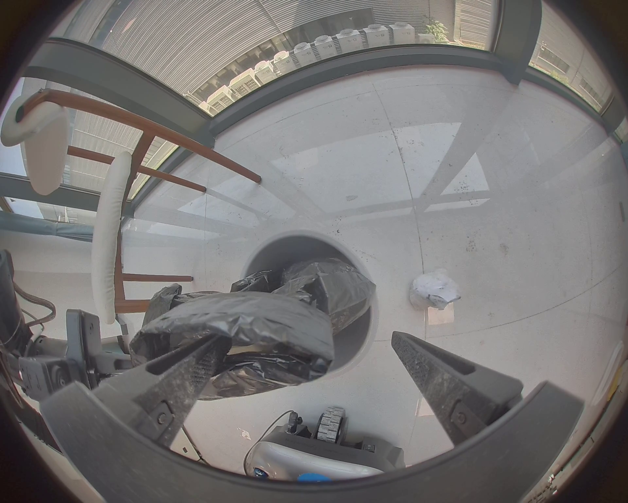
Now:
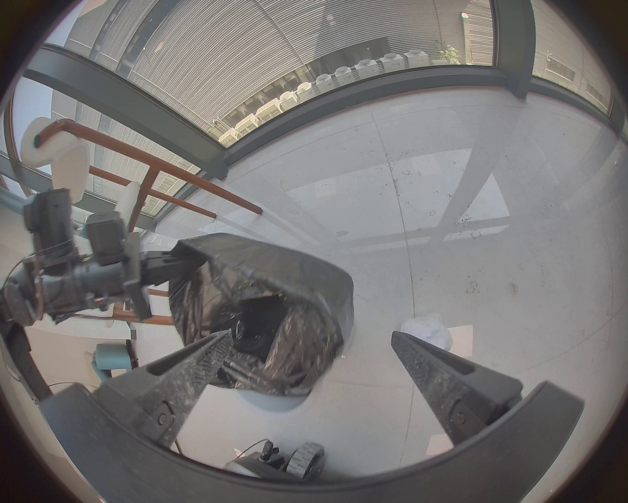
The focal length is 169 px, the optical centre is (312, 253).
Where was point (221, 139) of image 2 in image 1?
[203, 108]
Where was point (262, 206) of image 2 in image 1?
[260, 174]
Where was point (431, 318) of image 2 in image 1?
[438, 273]
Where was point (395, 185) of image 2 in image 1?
[401, 153]
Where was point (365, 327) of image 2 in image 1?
[378, 286]
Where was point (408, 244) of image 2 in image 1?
[415, 207]
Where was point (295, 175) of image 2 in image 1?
[295, 141]
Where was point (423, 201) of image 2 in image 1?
[426, 168]
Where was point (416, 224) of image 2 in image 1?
[421, 189]
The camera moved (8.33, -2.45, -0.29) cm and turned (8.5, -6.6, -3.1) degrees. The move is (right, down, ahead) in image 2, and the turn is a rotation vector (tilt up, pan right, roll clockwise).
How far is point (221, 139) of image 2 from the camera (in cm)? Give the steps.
In image 1: (203, 108)
Lens distortion: too large to triangulate
Estimated depth ≈ 71.3 cm
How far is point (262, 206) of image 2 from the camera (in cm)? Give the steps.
In image 1: (260, 174)
Lens distortion: too large to triangulate
Estimated depth ≈ 60.5 cm
